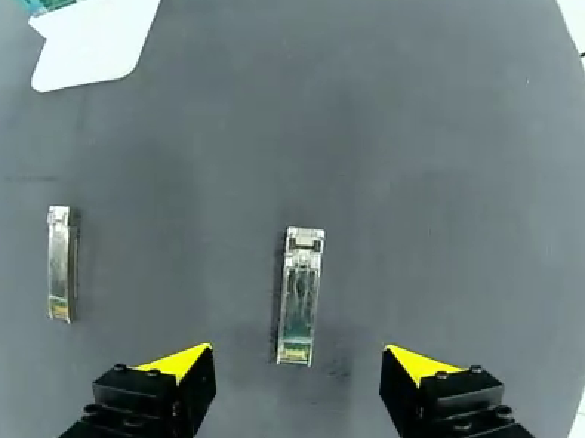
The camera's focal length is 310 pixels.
the surface at <147, 99> depth value = 136 mm
the surface at <431, 122> distance from viewpoint = 136 mm
camera range to the surface at <341, 123> = 135 mm
the surface at <559, 175> range from camera = 135 mm
